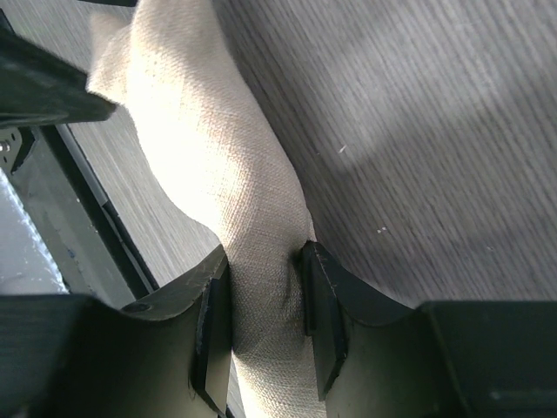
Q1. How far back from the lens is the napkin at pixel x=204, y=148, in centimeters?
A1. 10.7 centimeters.

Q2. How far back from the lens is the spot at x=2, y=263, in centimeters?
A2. 44.0 centimeters.

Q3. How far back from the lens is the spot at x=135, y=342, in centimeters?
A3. 4.7 centimeters.

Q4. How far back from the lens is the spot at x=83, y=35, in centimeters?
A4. 19.6 centimeters.

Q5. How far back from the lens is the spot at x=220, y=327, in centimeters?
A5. 9.6 centimeters.

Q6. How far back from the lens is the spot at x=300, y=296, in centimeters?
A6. 12.2 centimeters.

